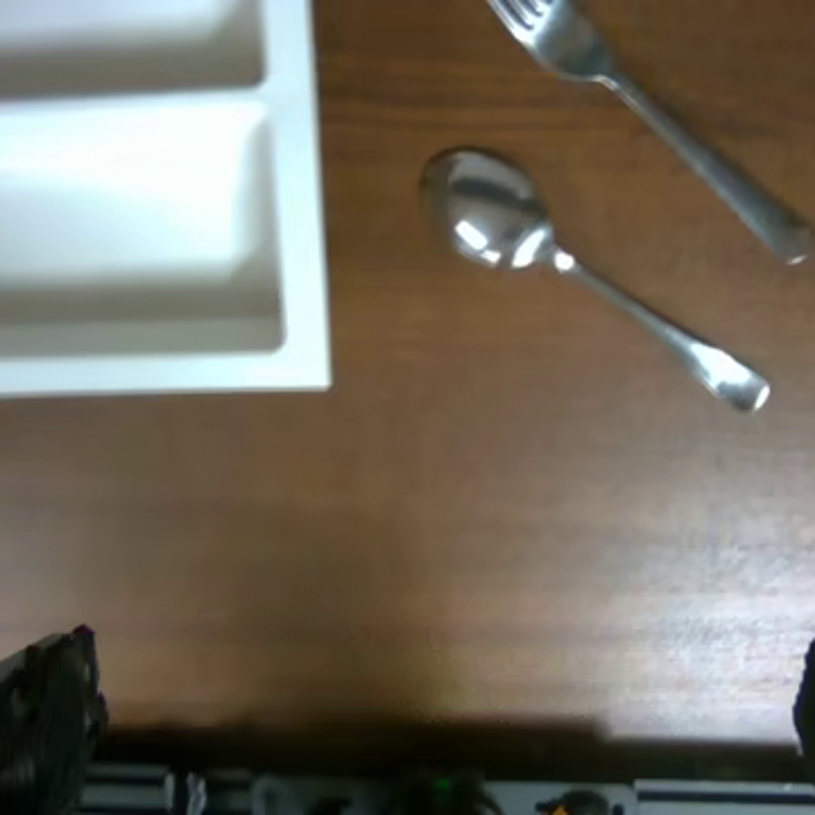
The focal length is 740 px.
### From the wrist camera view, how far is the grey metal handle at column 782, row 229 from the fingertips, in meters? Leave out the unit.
0.310

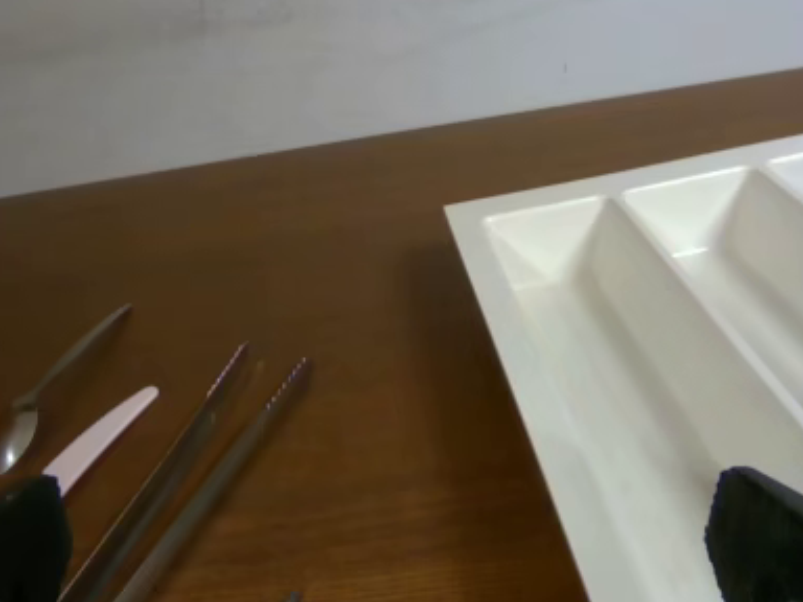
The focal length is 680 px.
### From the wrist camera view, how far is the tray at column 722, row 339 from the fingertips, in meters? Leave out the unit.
0.234

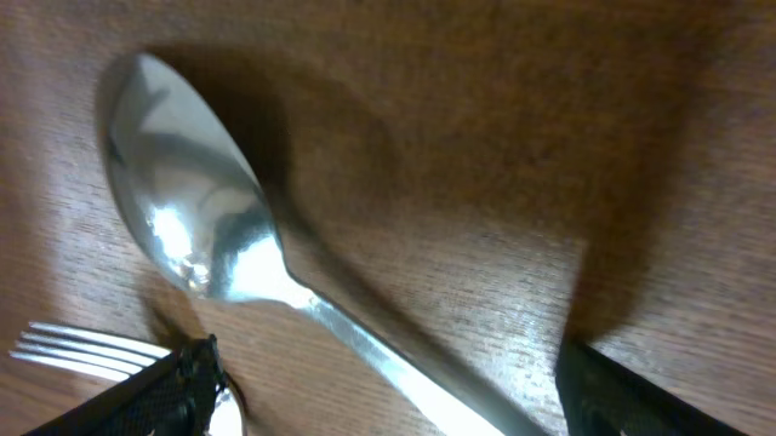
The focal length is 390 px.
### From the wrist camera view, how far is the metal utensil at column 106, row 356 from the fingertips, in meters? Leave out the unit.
0.104

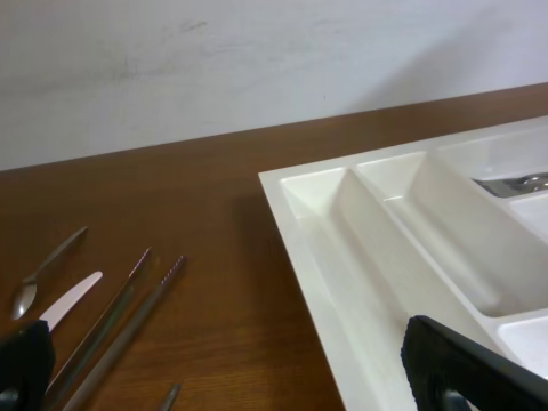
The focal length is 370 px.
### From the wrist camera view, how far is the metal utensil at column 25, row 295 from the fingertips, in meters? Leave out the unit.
0.333

